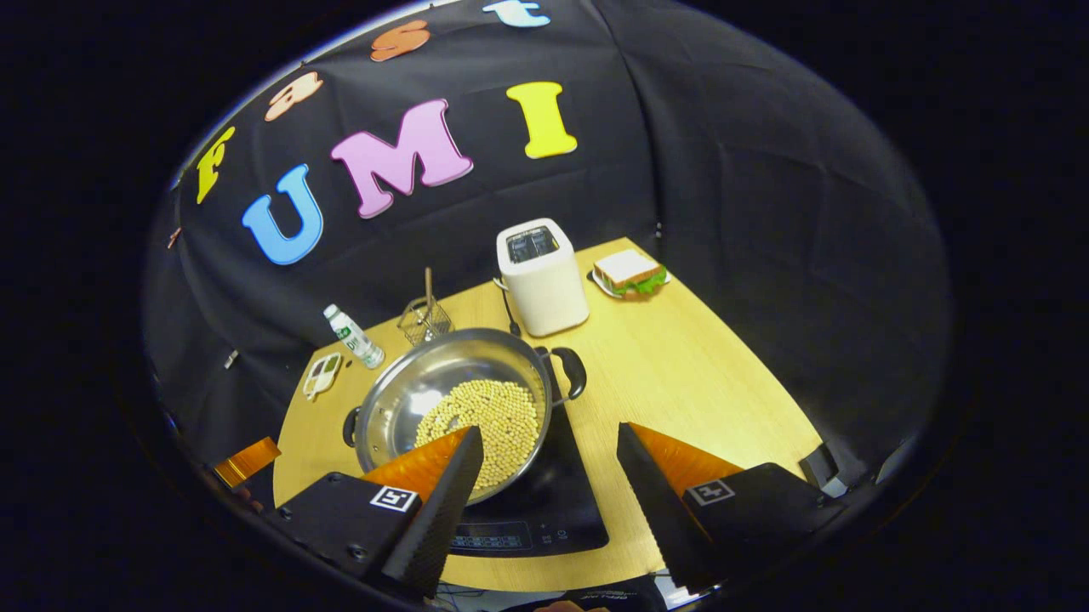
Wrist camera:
> Camera-to-pot at x=425, y=382 range? Reply in plain English.
It's roughly 384 millimeters from the lens.
> Which is closer to the camera if you compare the white toaster at x=542, y=280 and the plate at x=597, y=280? Reply in plain English.
The white toaster is nearer.
> Quick check: width of the white toaster at x=542, y=280? Reply in plain English.
It's about 120 millimeters across.
